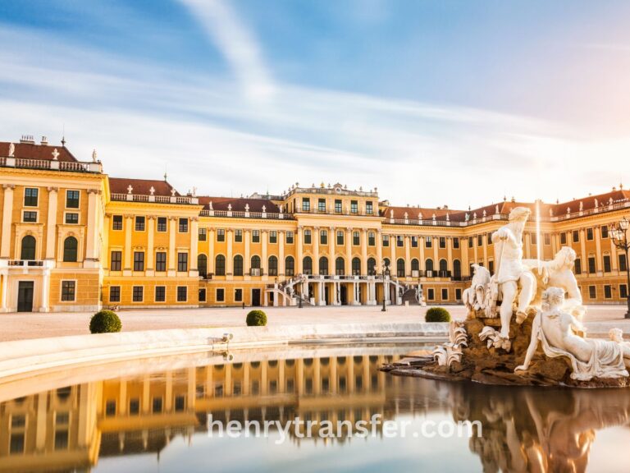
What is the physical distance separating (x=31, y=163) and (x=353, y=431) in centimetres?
3978

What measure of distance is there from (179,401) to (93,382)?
259 centimetres

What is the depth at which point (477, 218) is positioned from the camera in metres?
68.1

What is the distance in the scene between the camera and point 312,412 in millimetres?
7492

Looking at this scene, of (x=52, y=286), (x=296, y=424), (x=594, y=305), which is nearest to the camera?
(x=296, y=424)

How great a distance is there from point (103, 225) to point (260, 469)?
47.9 m

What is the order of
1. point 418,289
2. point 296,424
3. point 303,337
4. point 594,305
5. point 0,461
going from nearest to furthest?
point 0,461, point 296,424, point 303,337, point 594,305, point 418,289

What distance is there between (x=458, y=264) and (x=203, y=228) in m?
33.0

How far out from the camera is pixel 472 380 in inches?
398

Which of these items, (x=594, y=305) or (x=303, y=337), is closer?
(x=303, y=337)

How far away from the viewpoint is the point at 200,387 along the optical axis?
31.0 ft

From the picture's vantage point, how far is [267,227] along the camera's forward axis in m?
59.7

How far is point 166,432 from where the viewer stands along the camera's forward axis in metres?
6.54

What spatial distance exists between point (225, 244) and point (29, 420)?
167ft

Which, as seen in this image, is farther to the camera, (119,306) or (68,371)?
(119,306)

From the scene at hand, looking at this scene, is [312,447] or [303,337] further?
[303,337]

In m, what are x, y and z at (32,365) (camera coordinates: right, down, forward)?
(-5.92, 2.69, 11.12)

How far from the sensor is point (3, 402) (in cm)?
805

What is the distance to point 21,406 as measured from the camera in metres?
7.86

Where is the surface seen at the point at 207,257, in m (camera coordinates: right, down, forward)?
(-11.45, 2.24, 56.79)

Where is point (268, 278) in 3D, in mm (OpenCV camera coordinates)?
(-5125, 4676, 58710)

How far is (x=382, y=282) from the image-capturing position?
6057 centimetres

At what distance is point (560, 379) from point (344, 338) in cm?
977
